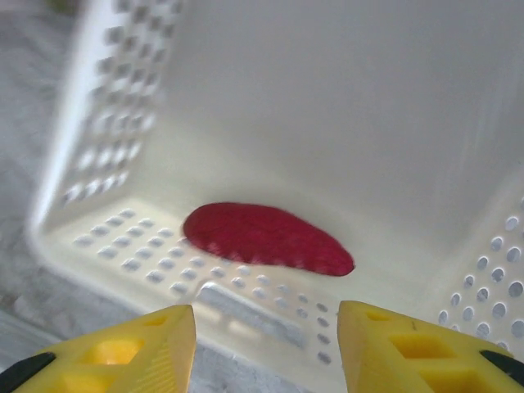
> Splitting the photo down the middle, which half would be safe to throw away if the part of the white basket at (x=366, y=118) is needed, right or left?
left
> If each half of the frame held a separate inventory, which half's inventory, right or left, would be missing the white basket at (x=366, y=118)?
left
